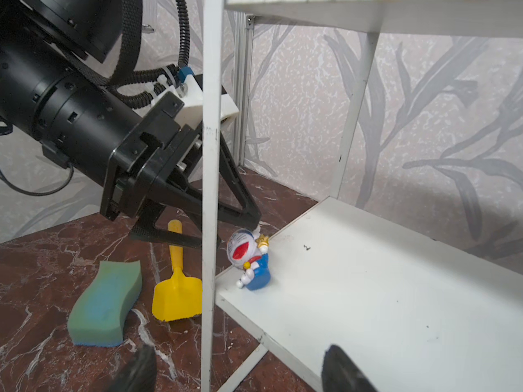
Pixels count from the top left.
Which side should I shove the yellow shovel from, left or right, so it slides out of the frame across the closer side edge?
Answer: right
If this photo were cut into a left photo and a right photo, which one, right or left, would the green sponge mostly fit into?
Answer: left
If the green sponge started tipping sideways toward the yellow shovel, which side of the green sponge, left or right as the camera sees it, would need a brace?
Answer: right
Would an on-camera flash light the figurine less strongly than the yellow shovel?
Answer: no
